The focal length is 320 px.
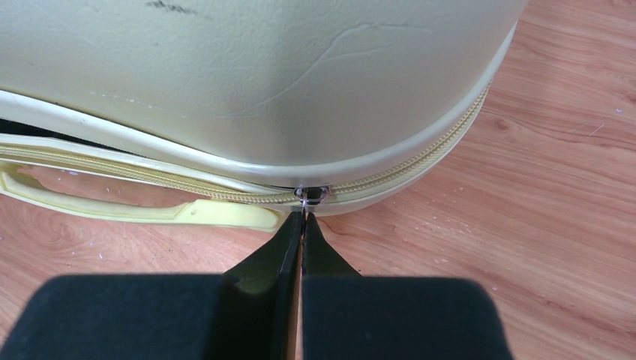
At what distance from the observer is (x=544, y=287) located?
21.5cm

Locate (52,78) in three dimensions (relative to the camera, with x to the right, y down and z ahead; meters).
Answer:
(-0.073, -0.028, 0.089)

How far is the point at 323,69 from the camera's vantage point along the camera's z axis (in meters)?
0.079

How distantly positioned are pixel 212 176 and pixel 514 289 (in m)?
0.211

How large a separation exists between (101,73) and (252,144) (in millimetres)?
44

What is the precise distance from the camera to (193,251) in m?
0.248

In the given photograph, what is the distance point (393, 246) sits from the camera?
0.232 meters

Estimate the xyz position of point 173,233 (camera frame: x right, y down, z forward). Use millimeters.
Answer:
(-111, 44, 253)

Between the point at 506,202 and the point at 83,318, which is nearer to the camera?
the point at 83,318

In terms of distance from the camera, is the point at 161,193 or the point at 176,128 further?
the point at 161,193

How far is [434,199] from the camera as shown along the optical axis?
0.236m

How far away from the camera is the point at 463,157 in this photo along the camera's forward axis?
0.241 metres

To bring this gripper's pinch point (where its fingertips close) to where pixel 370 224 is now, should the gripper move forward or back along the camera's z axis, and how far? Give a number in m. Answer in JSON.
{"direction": "forward", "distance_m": 0.088}

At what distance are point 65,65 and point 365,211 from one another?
7.63 inches

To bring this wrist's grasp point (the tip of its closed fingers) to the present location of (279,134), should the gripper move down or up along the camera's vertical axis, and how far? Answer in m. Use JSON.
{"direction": "up", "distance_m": 0.033}

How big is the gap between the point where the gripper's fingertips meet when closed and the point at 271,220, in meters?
0.022

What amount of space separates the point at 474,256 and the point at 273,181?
17.4 centimetres

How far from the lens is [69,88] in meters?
0.092

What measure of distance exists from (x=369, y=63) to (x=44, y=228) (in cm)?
31.2

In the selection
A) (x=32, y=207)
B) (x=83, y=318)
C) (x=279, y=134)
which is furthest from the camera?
(x=32, y=207)

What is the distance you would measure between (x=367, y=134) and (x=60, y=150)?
0.119 meters

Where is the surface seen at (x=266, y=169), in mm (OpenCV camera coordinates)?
(-17, -3, 112)

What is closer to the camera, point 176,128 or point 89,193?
point 176,128

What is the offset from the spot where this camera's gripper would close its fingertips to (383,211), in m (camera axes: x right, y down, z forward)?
(0.056, 0.005, 0.088)

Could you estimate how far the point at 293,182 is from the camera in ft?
0.387

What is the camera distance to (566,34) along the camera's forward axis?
0.254 meters

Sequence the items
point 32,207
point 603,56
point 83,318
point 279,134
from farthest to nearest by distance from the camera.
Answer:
point 32,207, point 603,56, point 279,134, point 83,318
